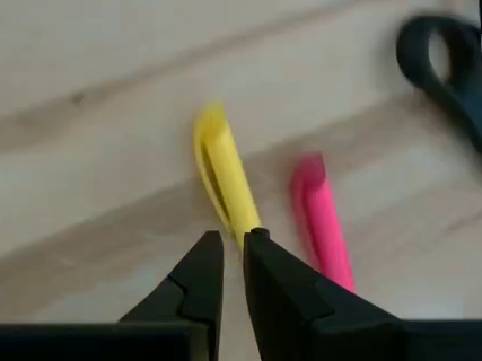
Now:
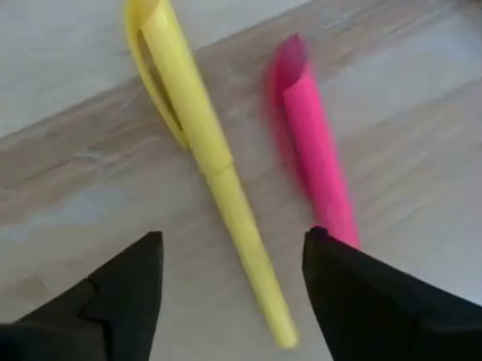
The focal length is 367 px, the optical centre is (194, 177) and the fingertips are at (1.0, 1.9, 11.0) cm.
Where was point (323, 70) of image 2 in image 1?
[334, 175]
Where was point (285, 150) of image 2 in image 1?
[303, 233]
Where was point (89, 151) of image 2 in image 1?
[152, 233]
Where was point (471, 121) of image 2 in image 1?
[437, 212]
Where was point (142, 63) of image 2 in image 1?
[204, 167]
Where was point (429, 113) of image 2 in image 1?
[408, 206]
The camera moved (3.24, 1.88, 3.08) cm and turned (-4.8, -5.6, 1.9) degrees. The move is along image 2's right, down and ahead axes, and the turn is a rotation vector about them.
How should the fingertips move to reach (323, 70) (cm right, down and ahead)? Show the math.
Match in image 1: (334, 175)
Lens distortion: small
Corrected for the turn = (334, 175) rotated by (4.8, 5.6, -1.9) degrees = (377, 138)
Shift in y = 138 - 70 = 68 px
Pixels from centre = 138 - 177 = -39 px
Depth = (focal length * move down - pixels from centre * move ahead) / shift = (367 * 1.88 - (-39) * 3.08) / 68 = (689.96 - (-120.12)) / 68 = 810.08 / 68 = 11.9 cm
Right of the camera = (x - centre x) * depth / focal length = (323 - 194) * 11.9 / 367 = 4.2 cm
Down from the camera = (y - centre y) * depth / focal length = (70 - 177) * 11.9 / 367 = -3.5 cm
From the fingertips = (right, down, depth) - fingertips = (4.2, -3.5, 11.9) - (1.0, 1.9, 11.0) = (3.2, -5.4, 0.9) cm
If I closed now, would that point be between the fingertips? no
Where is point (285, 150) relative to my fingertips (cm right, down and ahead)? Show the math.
Match in image 1: (303, 233)
Lens distortion: small
Corrected for the turn = (303, 233) rotated by (4.8, 5.6, -1.9) degrees = (344, 199)
Shift in x = 344 - 285 = 59 px
Pixels from centre = 344 - 194 = 150 px
Depth = (focal length * move right - pixels from centre * move ahead) / shift = (367 * 3.24 - 150 * 3.08) / 59 = (1189.08 - 462) / 59 = 727.08 / 59 = 12.3 cm
Right of the camera = (x - centre x) * depth / focal length = (285 - 194) * 12.3 / 367 = 3.0 cm
Down from the camera = (y - centre y) * depth / focal length = (150 - 177) * 12.3 / 367 = -0.9 cm
From the fingertips = (right, down, depth) - fingertips = (3.0, -0.9, 12.3) - (1.0, 1.9, 11.0) = (2.0, -2.8, 1.3) cm
If I closed now, would that point be between the fingertips? no
